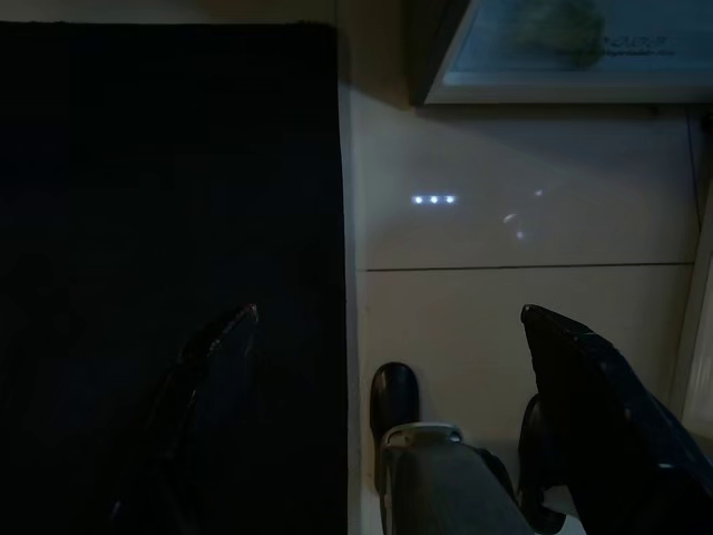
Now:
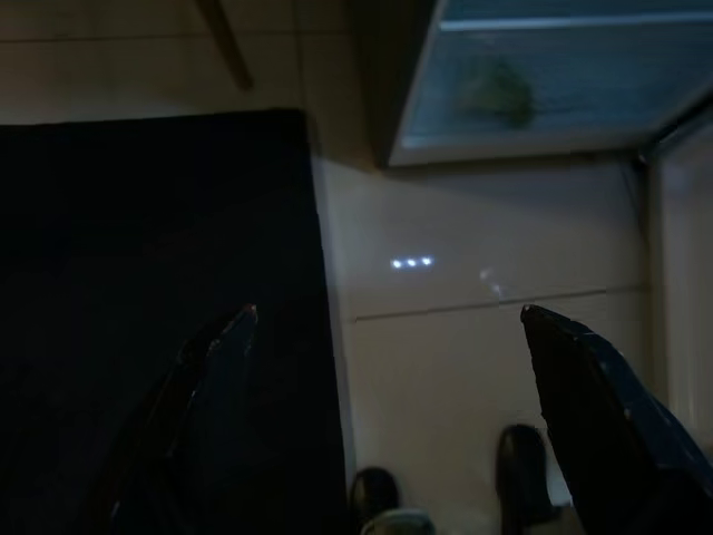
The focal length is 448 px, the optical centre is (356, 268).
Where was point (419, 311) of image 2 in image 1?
[440, 267]
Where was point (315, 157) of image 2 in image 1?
[343, 86]
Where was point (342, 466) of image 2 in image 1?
[344, 415]
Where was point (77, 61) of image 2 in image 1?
out of view
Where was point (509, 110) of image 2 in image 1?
[573, 49]
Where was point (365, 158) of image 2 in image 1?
[400, 91]
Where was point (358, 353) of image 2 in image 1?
[370, 305]
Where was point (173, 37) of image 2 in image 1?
out of view
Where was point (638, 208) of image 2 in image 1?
[698, 175]
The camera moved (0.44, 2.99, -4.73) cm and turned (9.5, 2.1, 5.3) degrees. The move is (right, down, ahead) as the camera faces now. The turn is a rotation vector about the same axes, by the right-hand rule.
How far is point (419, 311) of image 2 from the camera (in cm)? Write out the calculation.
Match in image 1: (440, 267)
Lens distortion: small
Without the rotation = (440, 267) rotated by (-9.5, -2.1, -5.3) degrees = (427, 335)
Parallax in y = 335 - 311 = 24 px
Pixels from centre = 335 - 268 = 67 px
Depth = (focal length * move down - pixels from centre * move ahead) / parallax = (448 * 2.99 - 67 * (-4.73)) / 24 = (1339.52 - (-316.91)) / 24 = 1656.43 / 24 = 69.0 cm
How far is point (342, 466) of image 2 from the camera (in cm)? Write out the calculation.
Match in image 1: (344, 415)
Lens distortion: small
Without the rotation = (344, 415) rotated by (-9.5, -2.1, -5.3) degrees = (344, 504)
Parallax in y = 504 - 466 = 38 px
Pixels from centre = 504 - 268 = 236 px
Depth = (focal length * move down - pixels from centre * move ahead) / parallax = (448 * 2.99 - 236 * (-4.73)) / 38 = (1339.52 - (-1116.28)) / 38 = 2455.8 / 38 = 64.6 cm
